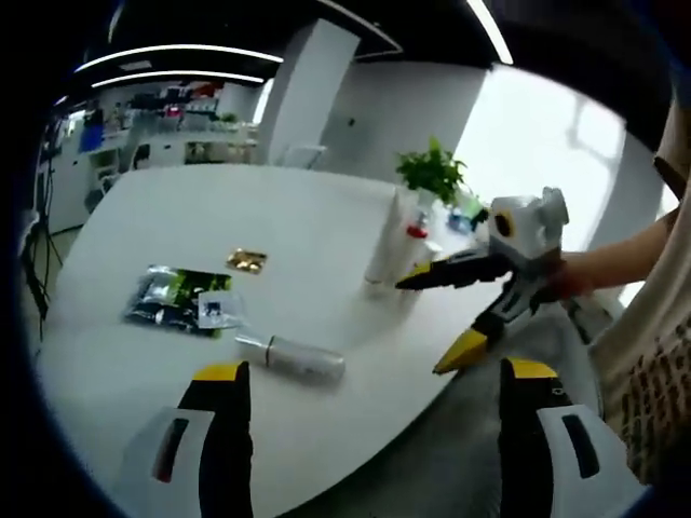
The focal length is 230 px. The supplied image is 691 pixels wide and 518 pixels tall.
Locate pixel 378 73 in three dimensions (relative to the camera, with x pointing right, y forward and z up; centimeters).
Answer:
(14.9, 250.9, 285.3)

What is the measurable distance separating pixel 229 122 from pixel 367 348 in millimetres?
5255

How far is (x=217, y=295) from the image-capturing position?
266mm

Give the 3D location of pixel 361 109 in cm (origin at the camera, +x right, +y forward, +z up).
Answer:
(-10.8, 282.2, 231.8)

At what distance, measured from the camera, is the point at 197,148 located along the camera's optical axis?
293.7 centimetres

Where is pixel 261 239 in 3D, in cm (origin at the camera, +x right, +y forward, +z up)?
(-21.8, 43.0, 5.5)

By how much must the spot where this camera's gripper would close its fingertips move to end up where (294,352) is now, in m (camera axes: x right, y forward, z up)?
(-0.075, 0.095, -0.040)

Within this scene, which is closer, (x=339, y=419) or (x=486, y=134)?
(x=339, y=419)

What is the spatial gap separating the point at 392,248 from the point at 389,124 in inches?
117.78

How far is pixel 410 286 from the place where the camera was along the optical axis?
273 millimetres

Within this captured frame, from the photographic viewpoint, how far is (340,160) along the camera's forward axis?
3.258m

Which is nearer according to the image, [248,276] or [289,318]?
[289,318]

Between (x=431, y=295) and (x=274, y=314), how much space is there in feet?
1.034

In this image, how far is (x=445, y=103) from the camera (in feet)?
7.034

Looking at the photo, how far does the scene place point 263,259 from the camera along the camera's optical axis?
14.79 inches

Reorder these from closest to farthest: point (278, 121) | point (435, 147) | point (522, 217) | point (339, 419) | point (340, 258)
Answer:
point (522, 217) < point (339, 419) < point (340, 258) < point (435, 147) < point (278, 121)

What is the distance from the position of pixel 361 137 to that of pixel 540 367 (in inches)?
136.21

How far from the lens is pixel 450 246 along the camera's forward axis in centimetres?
82.3

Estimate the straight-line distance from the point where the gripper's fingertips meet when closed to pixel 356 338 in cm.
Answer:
18.3

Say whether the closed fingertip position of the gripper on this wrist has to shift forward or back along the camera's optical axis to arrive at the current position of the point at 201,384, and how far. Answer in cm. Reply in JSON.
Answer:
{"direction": "back", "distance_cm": 5.8}

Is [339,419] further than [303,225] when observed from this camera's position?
No

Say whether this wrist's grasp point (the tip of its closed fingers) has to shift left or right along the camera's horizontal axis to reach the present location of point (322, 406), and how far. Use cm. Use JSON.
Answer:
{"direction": "left", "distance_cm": 4.5}

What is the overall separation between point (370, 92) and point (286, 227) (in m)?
3.273

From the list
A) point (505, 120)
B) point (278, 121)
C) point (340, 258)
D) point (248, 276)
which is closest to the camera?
point (248, 276)

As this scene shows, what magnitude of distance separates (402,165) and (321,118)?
7.114 ft

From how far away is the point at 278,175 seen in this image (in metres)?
0.926

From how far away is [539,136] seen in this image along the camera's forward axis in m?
1.583
